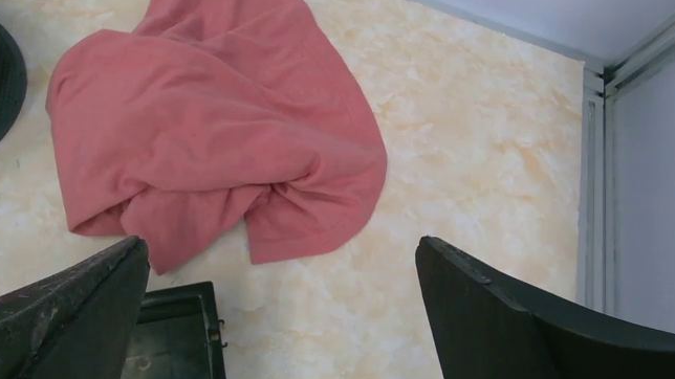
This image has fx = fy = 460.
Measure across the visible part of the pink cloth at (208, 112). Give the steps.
True size: about 29.0 cm
Edge pixels: (53, 139), (359, 87)
Size in the image = sqrt((359 - 53)^2 + (139 - 87)^2) = 310 px
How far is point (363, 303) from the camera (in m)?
0.393
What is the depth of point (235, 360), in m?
0.360
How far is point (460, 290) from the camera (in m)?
0.113
